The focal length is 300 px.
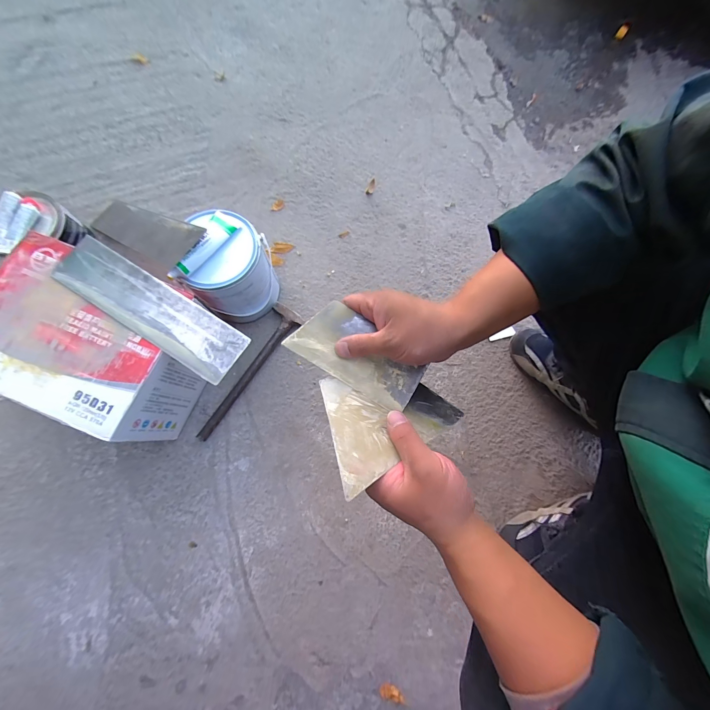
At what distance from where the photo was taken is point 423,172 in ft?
2.535

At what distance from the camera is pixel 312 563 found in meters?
0.549

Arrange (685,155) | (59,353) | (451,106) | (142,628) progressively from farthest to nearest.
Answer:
(451,106), (142,628), (59,353), (685,155)

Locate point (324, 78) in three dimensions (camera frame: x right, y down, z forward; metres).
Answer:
(-0.086, -0.769, 0.838)

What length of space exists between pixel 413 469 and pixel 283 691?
569 millimetres

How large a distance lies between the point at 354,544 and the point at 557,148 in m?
1.139

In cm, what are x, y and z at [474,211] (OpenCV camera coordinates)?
(30.1, -36.3, 76.1)

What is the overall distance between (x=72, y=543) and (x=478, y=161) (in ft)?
4.062

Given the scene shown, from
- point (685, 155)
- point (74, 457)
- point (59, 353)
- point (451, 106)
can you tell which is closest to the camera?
point (685, 155)

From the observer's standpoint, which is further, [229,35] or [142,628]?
[229,35]

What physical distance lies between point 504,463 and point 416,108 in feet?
3.065

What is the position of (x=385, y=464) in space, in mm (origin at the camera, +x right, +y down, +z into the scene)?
(27, 98, 271)

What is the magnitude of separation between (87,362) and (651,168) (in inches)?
27.75

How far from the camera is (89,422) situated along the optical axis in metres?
0.436

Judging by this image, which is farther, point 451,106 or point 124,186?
point 451,106

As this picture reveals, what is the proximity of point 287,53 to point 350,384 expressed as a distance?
1087 mm

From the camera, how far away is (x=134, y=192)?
75.7 centimetres

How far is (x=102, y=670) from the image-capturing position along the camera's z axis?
0.514 metres

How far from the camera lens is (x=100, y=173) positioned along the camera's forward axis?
2.511 feet

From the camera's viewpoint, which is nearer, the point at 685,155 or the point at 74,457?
the point at 685,155

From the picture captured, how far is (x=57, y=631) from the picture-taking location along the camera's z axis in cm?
52.5

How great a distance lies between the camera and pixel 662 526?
0.200 m

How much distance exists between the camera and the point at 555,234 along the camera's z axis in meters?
0.277
